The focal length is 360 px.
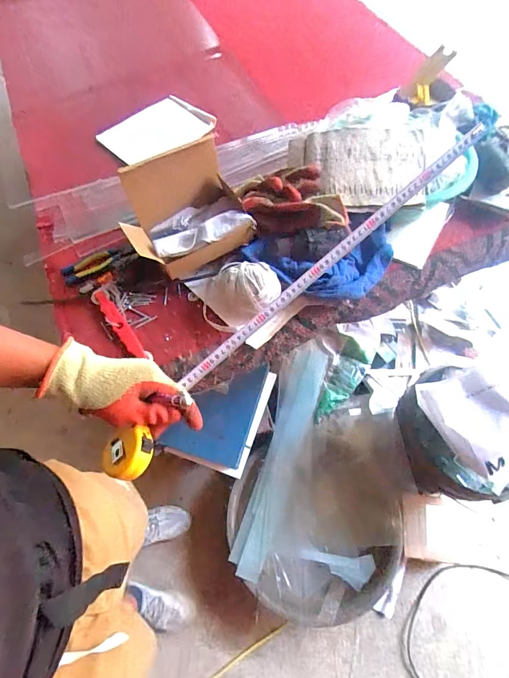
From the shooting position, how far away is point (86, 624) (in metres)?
0.509

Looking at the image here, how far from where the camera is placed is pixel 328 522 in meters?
1.176

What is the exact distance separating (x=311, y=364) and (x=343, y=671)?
970 millimetres

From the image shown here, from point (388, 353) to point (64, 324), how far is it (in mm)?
1204

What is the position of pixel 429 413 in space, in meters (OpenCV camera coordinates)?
(0.448, 0.190, 0.906)

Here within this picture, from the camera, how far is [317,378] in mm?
1331

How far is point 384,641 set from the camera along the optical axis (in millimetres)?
1131

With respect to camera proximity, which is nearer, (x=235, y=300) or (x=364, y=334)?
(x=235, y=300)

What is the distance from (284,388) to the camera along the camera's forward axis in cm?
136.0

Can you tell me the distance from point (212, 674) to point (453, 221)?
1.439 m

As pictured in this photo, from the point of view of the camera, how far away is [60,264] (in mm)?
746

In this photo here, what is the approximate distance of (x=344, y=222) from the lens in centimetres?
65.1

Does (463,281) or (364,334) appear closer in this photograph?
(364,334)

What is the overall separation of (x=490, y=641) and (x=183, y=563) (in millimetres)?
1035

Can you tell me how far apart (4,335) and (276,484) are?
3.409 ft

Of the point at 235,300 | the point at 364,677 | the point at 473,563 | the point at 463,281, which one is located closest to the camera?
the point at 235,300

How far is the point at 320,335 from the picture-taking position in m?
1.310

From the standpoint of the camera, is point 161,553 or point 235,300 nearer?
point 235,300

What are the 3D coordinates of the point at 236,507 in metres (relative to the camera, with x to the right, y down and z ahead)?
(-0.059, 0.551, 1.166)

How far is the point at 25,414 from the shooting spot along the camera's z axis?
150.3 cm

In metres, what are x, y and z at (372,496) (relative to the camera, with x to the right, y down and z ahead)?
(0.397, 0.530, 1.193)

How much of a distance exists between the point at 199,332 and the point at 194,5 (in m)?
1.750

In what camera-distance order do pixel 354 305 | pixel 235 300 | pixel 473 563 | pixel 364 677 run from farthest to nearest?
pixel 473 563 → pixel 364 677 → pixel 354 305 → pixel 235 300
